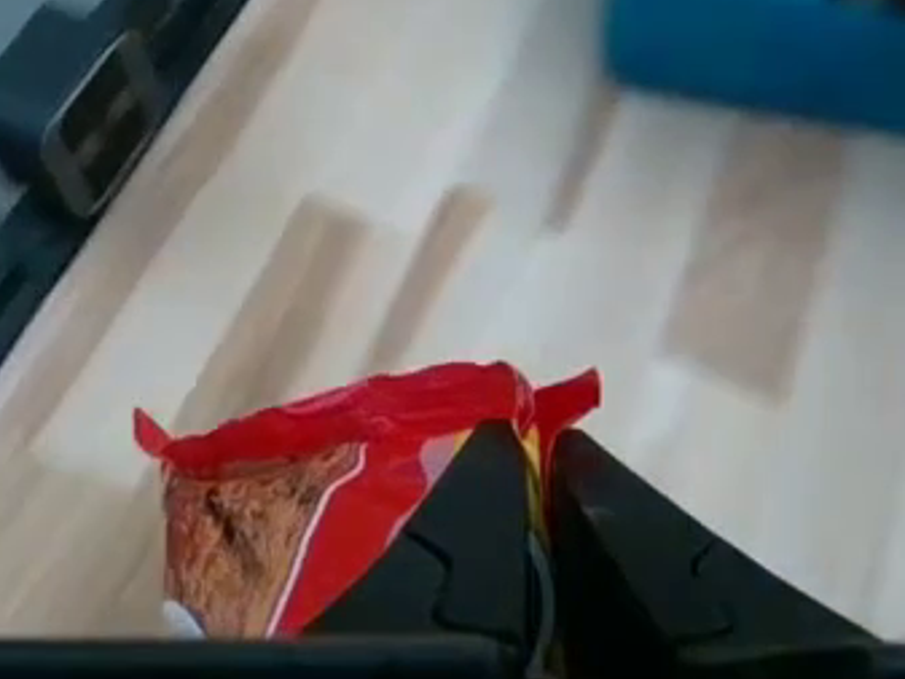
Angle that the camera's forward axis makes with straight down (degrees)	22 deg
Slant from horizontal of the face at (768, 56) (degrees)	85 deg
